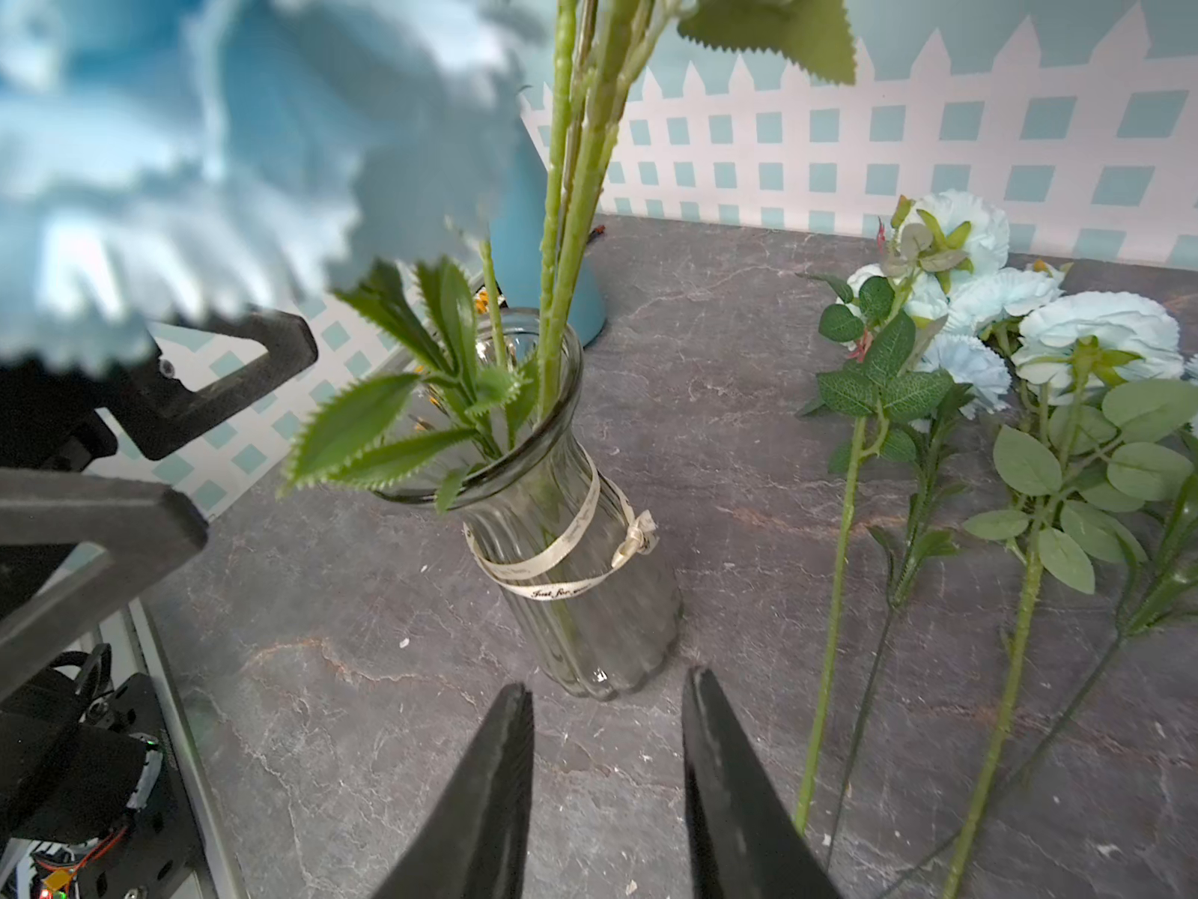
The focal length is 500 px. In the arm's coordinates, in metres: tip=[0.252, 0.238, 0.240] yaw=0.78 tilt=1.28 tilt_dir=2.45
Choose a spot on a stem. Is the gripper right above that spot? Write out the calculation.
Stem: at (857, 441)
Going straight down, the gripper lands at: (740, 886)
Gap right in the image: about 0.123 m
Gap up in the image: about 0.209 m
Image right, in the arm's axes = (cos(yaw), sin(yaw)) = (cos(0.78), sin(0.78)) = (0.711, 0.703)
Image up, in the arm's axes = (-sin(yaw), cos(yaw)) = (-0.703, 0.711)
Move = gap right * image right + gap up * image up = 0.123 * (0.711, 0.703) + 0.209 * (-0.703, 0.711) = (-0.059, 0.235) m
New position = tip + move = (0.252, 0.238) + (-0.059, 0.235) = (0.193, 0.473) m
Length of the move = sqrt((-0.059)^2 + 0.235^2) = 0.242 m
Lined up (within 0.02 m)? 0.242 >= 0.02, so no
